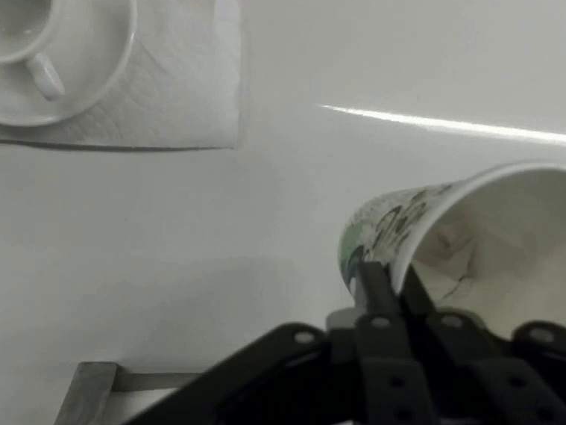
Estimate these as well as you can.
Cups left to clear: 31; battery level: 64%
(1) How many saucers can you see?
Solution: One
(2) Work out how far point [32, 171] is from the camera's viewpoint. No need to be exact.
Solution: The range from the camera to point [32, 171] is 31 cm.
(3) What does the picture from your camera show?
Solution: A black gripper is at a pale cup with a printed design, above a white surface, with a small white cup on a saucer in the corner.
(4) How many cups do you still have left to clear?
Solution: 31 cups
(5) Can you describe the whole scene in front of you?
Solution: My black gripper is at the rim of a pale cup with a green and dark printed pattern, over a glossy white surface with a bright streak of reflected light. At the top left, a small white cup sits on a saucer on what looks like a white napkin. A grey, metallic-looking bar or frame is at the bottom left.
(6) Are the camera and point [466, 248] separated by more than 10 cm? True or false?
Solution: true
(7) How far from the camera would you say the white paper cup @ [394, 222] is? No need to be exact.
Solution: From the viewpoint of this photo, the white paper cup @ [394, 222] is 18 cm away.
